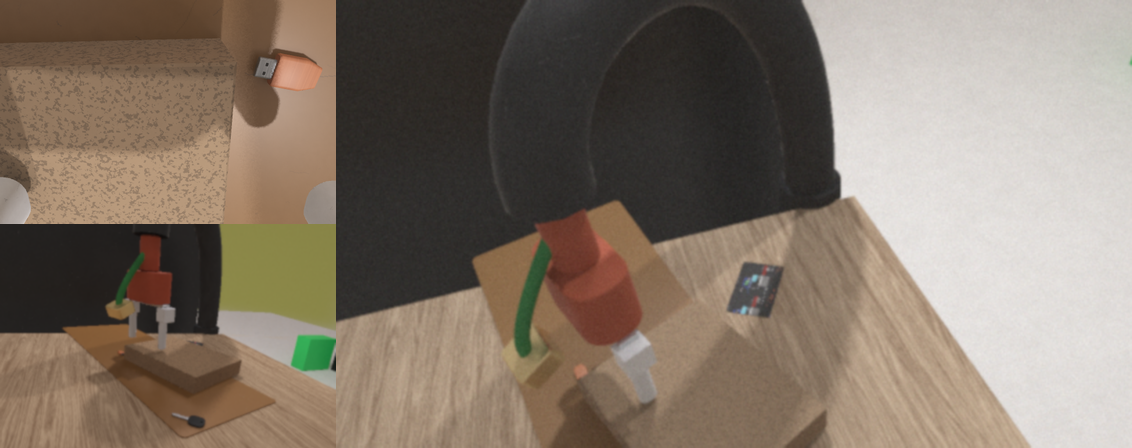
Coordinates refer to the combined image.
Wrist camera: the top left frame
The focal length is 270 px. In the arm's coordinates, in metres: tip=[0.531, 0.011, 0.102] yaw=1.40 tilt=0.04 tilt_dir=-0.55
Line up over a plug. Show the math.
Plug: pixel (288, 72)
Where the gripper would land: (167, 186)
Gap right in the image ≈ 0.046 m
Gap up in the image ≈ 0.033 m
Image right, in the arm's axes = (cos(yaw), sin(yaw)) = (cos(1.40), sin(1.40)) = (0.170, 0.985)
Image up, in the arm's axes = (-sin(yaw), cos(yaw)) = (-0.985, 0.170)
Move = gap right × image right + gap up × image up = 0.046 × (0.170, 0.985) + 0.033 × (-0.985, 0.170) = (-0.025, 0.051) m
Target = tip + move = (0.531, 0.011) + (-0.025, 0.051) = (0.506, 0.062) m
Length of the move = √((-0.025)² + 0.051²) = 0.057 m
Lined up before moving (within 0.02 m)? 0.057 ≥ 0.02, so no
